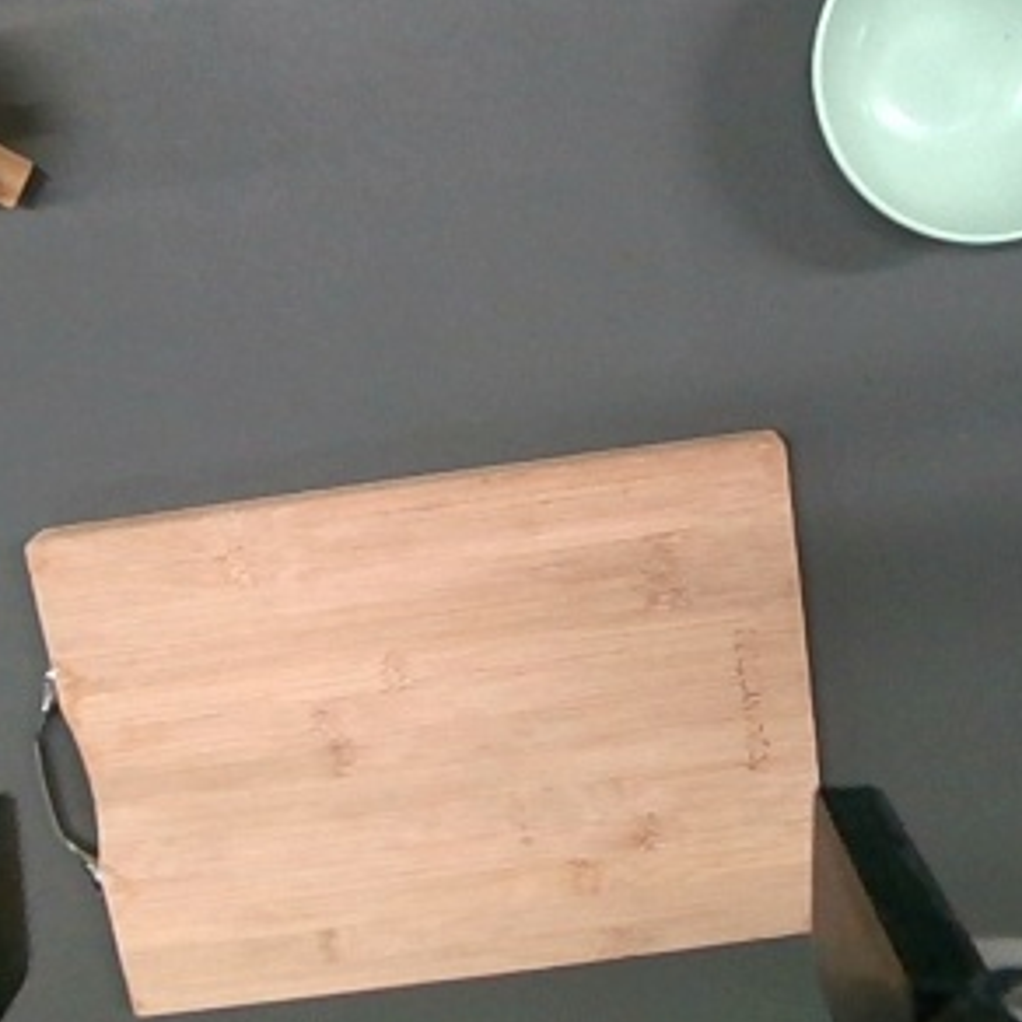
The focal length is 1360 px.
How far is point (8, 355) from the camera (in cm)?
58.6
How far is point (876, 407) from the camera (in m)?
0.592
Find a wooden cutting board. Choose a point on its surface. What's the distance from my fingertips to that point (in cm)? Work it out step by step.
Where the fingertips would meet: at (422, 877), depth ≈ 16.4 cm
Wooden cutting board: at (453, 726), depth ≈ 60.7 cm
Forward = object depth - fingertip depth = 60.7 - 16.4 = 44.3 cm
Right of the fingertips ≈ -1.4 cm
Down from the fingertips ≈ 9.9 cm
Total distance = √(forward² + right² + down²) = √(44.3² + (-1.4)² + 9.9²) = 45.4 cm
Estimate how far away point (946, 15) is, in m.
0.549
